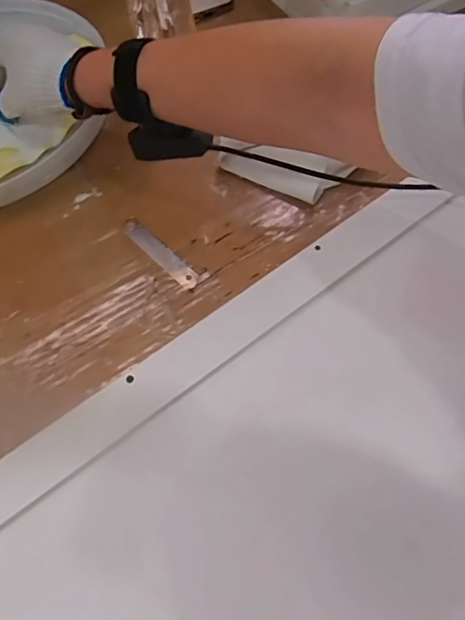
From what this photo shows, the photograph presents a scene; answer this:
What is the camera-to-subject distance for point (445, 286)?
1.403 feet

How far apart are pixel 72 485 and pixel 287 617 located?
167mm

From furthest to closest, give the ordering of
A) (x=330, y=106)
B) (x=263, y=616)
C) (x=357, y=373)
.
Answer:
1. (x=357, y=373)
2. (x=263, y=616)
3. (x=330, y=106)

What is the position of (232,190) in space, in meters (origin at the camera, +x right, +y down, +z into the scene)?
(-0.001, -0.121, 0.481)

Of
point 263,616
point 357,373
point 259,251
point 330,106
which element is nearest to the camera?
point 330,106

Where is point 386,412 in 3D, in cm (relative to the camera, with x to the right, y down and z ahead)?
(11.6, 7.3, 39.2)

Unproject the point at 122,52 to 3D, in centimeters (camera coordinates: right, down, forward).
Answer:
(-8.5, -19.9, 35.9)

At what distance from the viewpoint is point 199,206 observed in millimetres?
477

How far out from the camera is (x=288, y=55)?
11.31 inches

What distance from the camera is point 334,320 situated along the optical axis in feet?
1.363

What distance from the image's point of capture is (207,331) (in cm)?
40.4

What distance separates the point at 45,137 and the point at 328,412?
0.390 meters

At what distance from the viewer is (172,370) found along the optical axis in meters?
0.397

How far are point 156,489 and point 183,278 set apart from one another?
0.170 metres

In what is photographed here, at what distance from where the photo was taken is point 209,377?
396 mm

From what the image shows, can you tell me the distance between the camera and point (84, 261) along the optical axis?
1.517 feet

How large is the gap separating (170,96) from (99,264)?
176 millimetres

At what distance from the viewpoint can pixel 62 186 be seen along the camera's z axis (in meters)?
0.493

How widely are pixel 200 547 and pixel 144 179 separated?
326mm

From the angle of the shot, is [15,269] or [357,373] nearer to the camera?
[357,373]

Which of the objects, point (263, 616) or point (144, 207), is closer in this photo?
point (263, 616)

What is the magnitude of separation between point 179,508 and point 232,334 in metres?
0.128

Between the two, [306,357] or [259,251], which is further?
[259,251]
